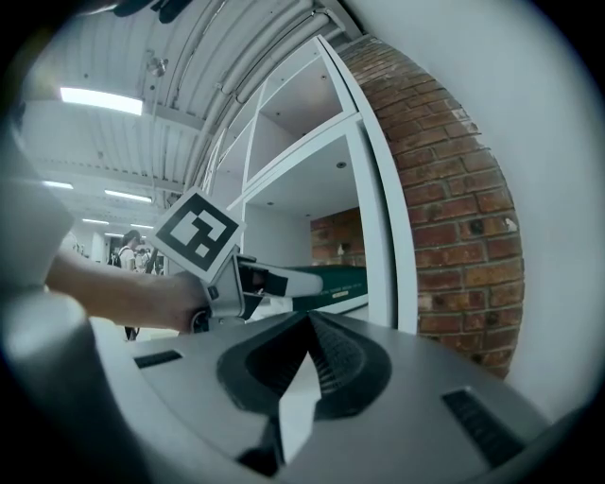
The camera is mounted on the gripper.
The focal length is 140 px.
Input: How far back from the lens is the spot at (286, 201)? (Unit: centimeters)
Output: It's 31.9 cm away.
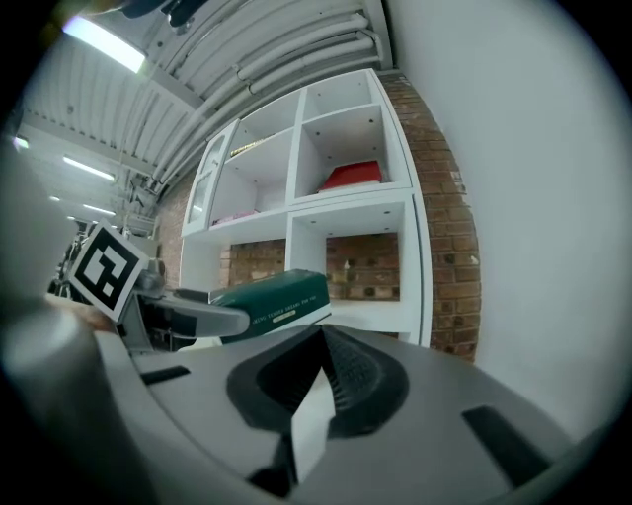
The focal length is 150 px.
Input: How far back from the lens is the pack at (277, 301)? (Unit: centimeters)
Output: It's 17.2 cm away.
